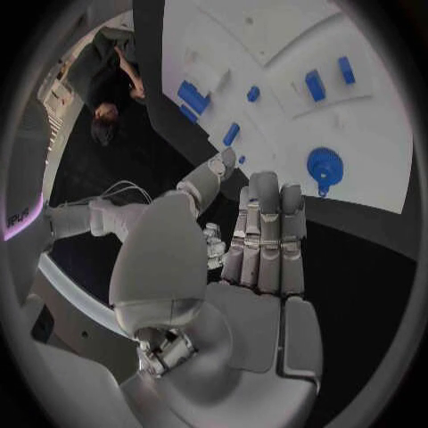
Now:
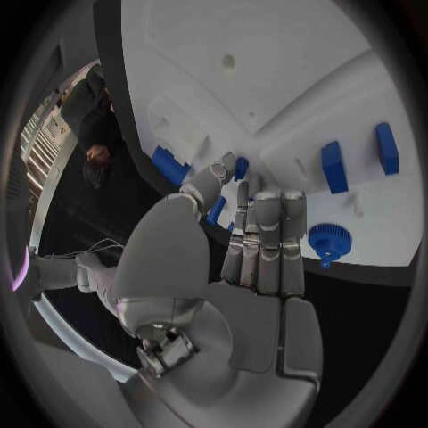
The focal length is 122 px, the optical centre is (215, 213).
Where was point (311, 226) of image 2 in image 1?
[309, 151]
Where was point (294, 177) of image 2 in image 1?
[292, 98]
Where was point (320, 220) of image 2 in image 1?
[316, 145]
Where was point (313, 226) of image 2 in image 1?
[311, 152]
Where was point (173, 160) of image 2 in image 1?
[196, 93]
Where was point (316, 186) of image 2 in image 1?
[308, 107]
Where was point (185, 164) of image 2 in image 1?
[207, 96]
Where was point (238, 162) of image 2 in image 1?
[252, 88]
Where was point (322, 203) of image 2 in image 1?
[315, 125]
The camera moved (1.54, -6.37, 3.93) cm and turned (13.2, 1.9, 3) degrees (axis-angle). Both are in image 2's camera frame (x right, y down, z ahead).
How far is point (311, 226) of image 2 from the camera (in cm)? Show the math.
In image 1: (309, 151)
Lens distortion: too large to triangulate
Depth ≈ 13.1 cm
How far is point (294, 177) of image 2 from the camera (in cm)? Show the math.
In image 1: (292, 98)
Lens distortion: too large to triangulate
Depth ≈ 9.1 cm
